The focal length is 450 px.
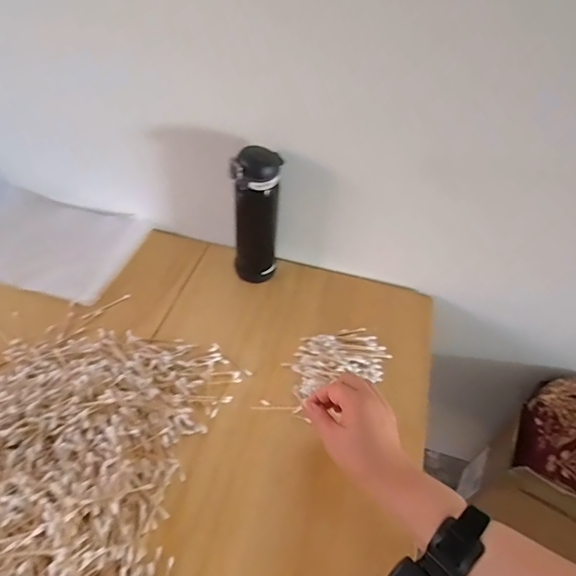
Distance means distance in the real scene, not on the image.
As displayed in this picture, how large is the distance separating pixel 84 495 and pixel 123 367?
0.541 ft

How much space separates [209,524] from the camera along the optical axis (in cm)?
48.0

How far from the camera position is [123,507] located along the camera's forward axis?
18.49 inches

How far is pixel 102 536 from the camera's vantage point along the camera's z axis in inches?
17.38

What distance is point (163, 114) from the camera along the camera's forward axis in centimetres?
64.7

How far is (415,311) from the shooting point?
2.266 feet

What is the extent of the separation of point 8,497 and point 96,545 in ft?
0.323

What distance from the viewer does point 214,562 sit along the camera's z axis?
456mm

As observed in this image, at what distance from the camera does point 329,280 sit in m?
0.710

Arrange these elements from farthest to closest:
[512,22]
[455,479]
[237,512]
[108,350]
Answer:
[455,479] > [108,350] > [237,512] > [512,22]

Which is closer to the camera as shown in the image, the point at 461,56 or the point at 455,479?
the point at 461,56

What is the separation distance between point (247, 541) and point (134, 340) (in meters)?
0.297

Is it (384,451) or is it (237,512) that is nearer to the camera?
(384,451)

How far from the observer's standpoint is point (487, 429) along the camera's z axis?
100.2 cm

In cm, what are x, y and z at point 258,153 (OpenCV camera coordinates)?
(-3.8, -17.5, 58.3)

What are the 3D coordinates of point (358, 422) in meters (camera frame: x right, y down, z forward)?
(0.071, 0.134, 0.447)

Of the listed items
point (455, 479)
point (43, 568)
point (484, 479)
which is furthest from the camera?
point (455, 479)

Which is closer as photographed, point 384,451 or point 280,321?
point 384,451

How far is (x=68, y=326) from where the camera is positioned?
2.041ft

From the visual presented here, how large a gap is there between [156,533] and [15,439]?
7.61 inches

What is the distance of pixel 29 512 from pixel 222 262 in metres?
0.426

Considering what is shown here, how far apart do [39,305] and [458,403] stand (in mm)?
869

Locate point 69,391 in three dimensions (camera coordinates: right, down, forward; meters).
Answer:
(-0.261, 0.124, 0.536)
